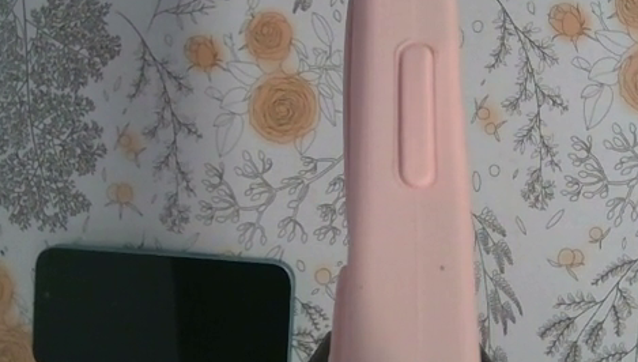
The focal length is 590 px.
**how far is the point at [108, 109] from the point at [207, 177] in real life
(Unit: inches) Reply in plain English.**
The segment joining the point at [207, 177] and the point at [108, 109] has a length of 2.8 inches.

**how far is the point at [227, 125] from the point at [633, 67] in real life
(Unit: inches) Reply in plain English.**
The segment joining the point at [633, 67] and the point at [227, 125] has a length of 8.9 inches.

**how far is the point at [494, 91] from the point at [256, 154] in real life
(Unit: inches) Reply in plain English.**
The segment joining the point at [256, 154] and the point at [494, 91] has a length of 5.4 inches.

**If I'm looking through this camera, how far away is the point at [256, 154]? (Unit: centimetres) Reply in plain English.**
From the lens, the point at [256, 154] is about 33.6 centimetres away.

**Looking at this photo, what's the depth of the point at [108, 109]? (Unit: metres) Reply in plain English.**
In this image, the depth of the point at [108, 109] is roughly 0.351 metres.

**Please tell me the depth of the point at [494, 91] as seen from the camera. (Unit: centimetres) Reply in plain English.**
Seen from the camera, the point at [494, 91] lies at a depth of 31.0 centimetres.

